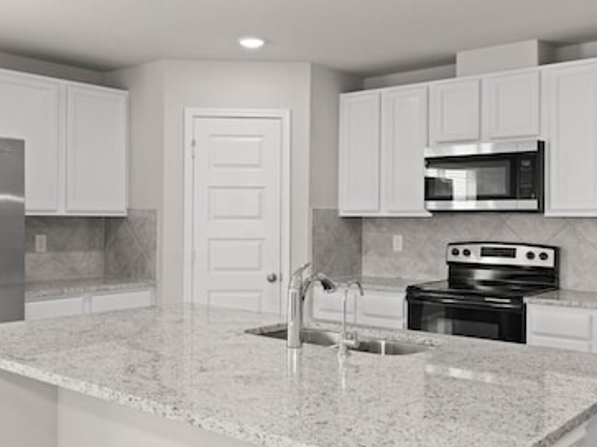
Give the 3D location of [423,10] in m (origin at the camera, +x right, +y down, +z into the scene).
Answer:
(0.67, -1.15, 3.65)

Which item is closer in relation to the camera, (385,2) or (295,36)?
(385,2)

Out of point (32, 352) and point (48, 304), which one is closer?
point (32, 352)

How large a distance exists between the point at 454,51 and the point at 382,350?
272 cm

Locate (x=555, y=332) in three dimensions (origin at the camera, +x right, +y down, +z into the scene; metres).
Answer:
(1.43, 0.61, 3.74)

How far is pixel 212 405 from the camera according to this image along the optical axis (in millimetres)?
1578

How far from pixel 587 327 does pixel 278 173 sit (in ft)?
7.50

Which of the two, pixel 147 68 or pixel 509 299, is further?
pixel 147 68

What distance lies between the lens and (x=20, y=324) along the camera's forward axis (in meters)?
2.69

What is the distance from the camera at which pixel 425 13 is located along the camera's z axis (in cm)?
371

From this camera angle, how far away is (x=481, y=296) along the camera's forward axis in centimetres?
399

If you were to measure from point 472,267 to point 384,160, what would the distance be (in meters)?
0.98

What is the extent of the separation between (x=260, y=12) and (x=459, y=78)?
149cm

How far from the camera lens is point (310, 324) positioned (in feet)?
8.92

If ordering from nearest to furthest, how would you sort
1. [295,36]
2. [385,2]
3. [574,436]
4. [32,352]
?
[574,436], [32,352], [385,2], [295,36]

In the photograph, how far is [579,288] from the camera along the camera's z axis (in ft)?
14.0

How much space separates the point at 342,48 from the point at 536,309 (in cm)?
206

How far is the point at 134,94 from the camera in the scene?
5032 mm

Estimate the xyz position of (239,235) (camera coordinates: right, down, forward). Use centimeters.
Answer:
(-42, 9, 481)

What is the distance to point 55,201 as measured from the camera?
4571 millimetres

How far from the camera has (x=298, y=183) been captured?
15.9ft

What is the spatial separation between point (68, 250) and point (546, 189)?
338 cm

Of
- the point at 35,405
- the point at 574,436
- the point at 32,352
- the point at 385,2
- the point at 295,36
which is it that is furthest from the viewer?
the point at 295,36
